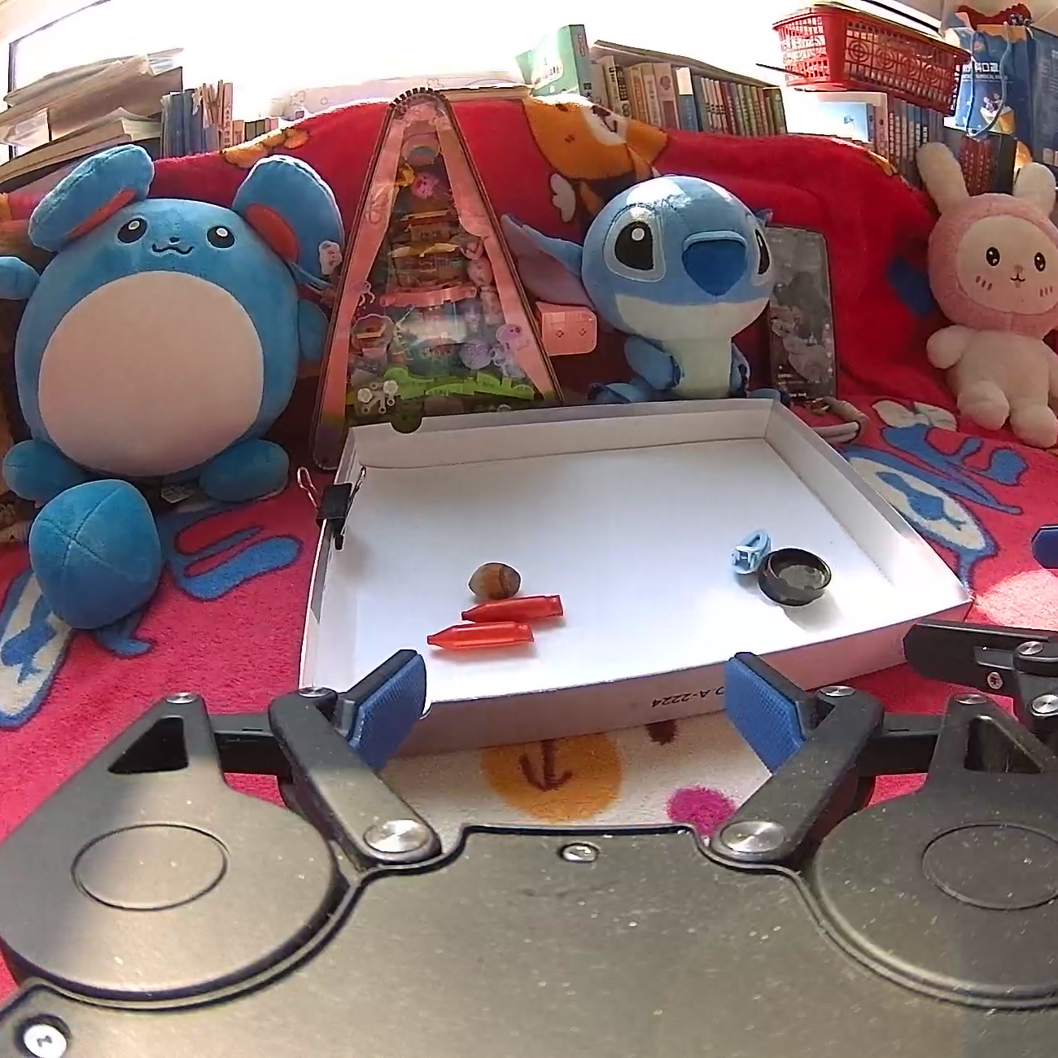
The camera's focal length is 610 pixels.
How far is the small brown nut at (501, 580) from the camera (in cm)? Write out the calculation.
True size ≈ 2.5 cm
Endpoints: (468, 584), (520, 578)
Apparent size = √((520 − 468)² + (584 − 578)²) = 52 px
Depth = focal length × true size / apparent size = 610 × 2.5 / 52 = 29.3 cm
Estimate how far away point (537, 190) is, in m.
0.429
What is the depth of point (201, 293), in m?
0.281
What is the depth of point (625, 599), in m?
0.294
